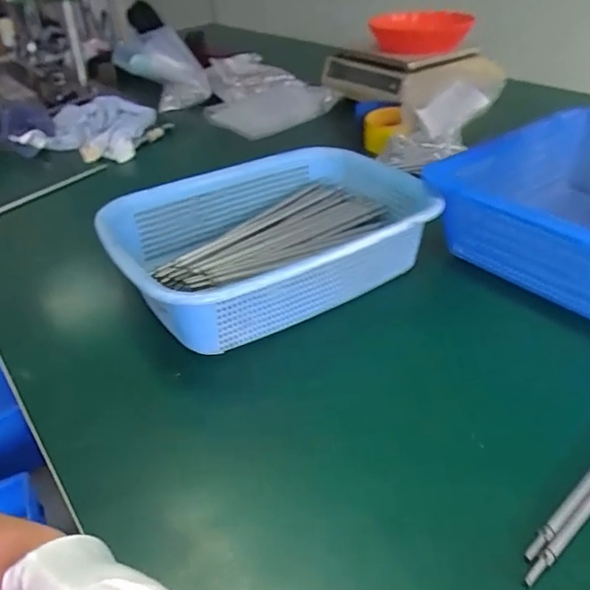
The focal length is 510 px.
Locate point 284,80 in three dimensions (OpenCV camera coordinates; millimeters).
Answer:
(-21, -443, 1041)

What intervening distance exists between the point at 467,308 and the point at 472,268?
0.047 metres

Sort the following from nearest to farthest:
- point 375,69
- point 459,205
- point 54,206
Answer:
point 459,205 < point 54,206 < point 375,69

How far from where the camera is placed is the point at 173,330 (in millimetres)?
479

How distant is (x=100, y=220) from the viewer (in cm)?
50.2

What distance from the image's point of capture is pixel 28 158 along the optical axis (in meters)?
0.848

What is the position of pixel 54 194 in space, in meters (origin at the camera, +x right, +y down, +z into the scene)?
(-0.347, -0.146, 0.732)

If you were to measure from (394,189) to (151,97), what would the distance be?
26.21 inches

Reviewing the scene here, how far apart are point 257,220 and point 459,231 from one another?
0.767ft

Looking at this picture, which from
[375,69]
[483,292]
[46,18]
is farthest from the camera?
[46,18]

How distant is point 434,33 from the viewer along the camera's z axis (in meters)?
0.904

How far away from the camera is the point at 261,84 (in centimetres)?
102.3

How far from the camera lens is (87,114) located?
2.869 ft

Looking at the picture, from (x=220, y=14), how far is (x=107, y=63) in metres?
1.300

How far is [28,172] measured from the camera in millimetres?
841

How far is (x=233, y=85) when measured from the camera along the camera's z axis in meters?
1.007

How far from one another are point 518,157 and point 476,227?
7.19 inches

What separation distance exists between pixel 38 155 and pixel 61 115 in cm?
8.8

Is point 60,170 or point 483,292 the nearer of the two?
point 483,292

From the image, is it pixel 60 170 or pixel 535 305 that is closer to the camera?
pixel 535 305

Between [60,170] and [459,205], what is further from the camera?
[60,170]

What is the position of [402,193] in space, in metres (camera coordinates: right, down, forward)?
(0.128, -0.121, 0.602)

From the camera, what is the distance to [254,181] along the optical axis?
2.062 ft
